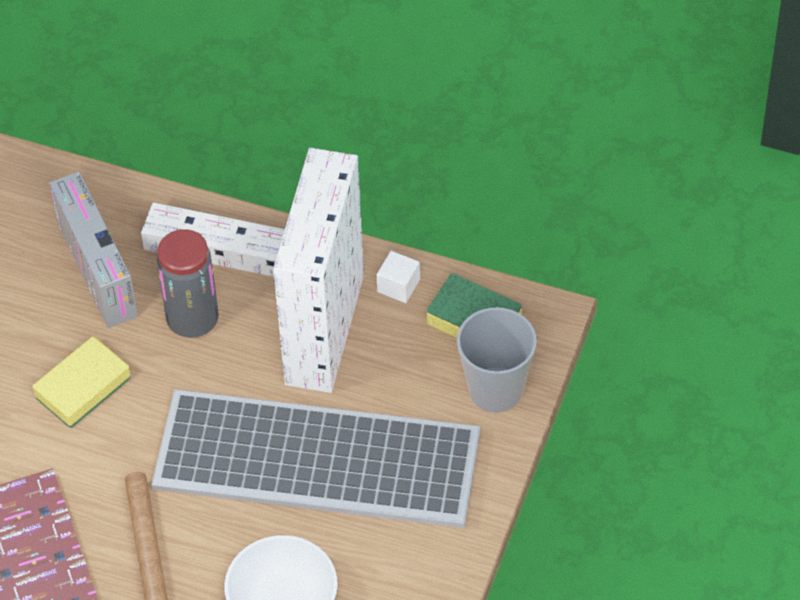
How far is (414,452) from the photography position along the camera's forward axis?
3.18 m

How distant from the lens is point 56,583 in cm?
309.2

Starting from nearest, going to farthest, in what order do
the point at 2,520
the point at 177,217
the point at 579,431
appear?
the point at 2,520, the point at 177,217, the point at 579,431

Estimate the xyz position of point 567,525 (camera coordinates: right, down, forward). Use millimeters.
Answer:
(243, 326, 4045)

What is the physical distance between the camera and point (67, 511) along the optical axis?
3.14 meters

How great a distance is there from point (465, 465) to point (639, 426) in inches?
39.65

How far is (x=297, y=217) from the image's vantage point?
10.159 feet

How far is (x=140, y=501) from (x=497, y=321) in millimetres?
454

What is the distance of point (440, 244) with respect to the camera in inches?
170.57

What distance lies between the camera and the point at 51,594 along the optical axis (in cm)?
308.5

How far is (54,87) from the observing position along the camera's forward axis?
452.5 centimetres

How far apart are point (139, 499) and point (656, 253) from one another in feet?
4.57

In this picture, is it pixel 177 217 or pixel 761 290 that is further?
pixel 761 290

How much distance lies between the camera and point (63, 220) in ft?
10.91

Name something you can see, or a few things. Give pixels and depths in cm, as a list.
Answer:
- jar (187, 283): 319.4 cm
- box (219, 236): 333.1 cm

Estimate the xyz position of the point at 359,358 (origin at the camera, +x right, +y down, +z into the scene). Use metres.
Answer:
(-0.047, 0.069, 3.272)

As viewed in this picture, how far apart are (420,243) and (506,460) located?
118.0 centimetres

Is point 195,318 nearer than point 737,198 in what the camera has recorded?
Yes
